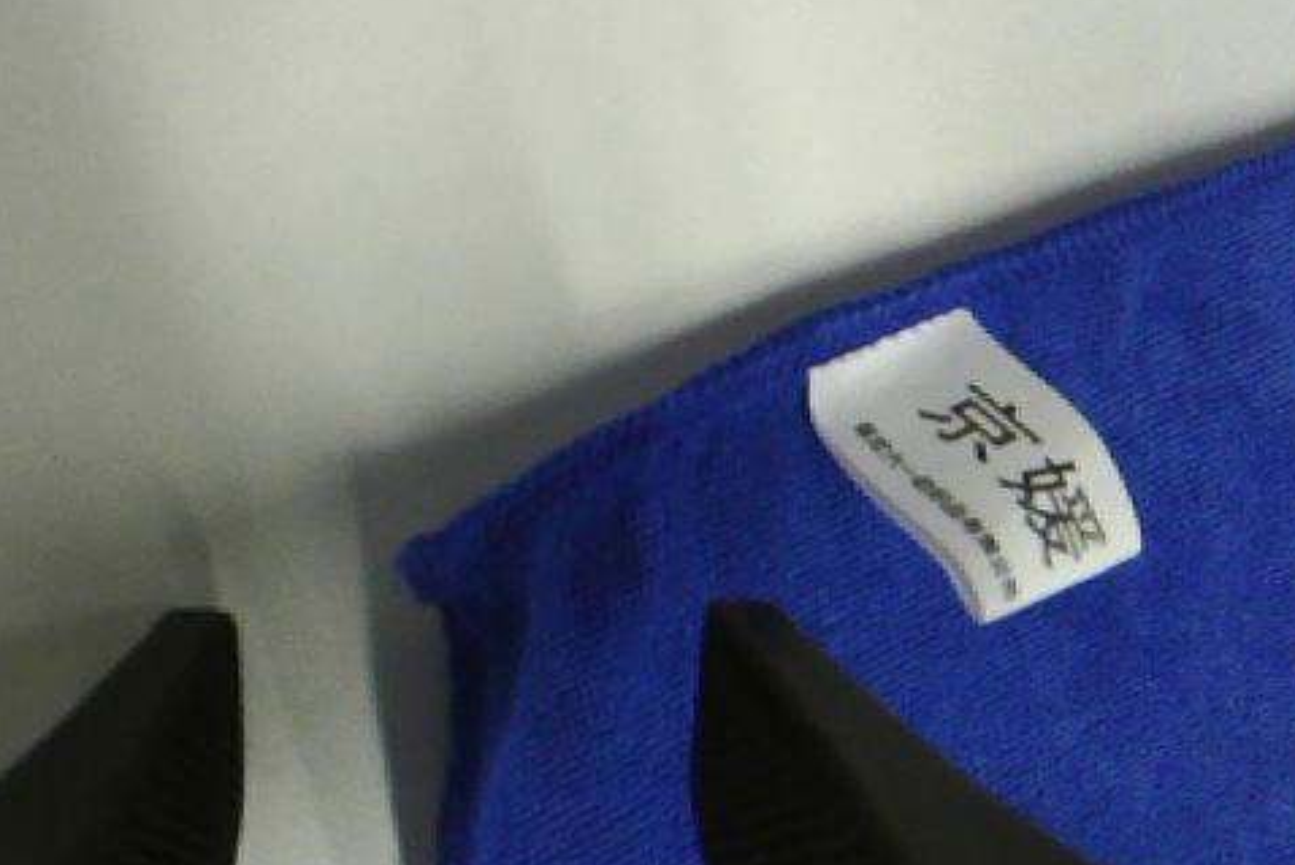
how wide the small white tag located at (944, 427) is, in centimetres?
~3.3 cm
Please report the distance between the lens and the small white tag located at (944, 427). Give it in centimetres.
~15.1 cm
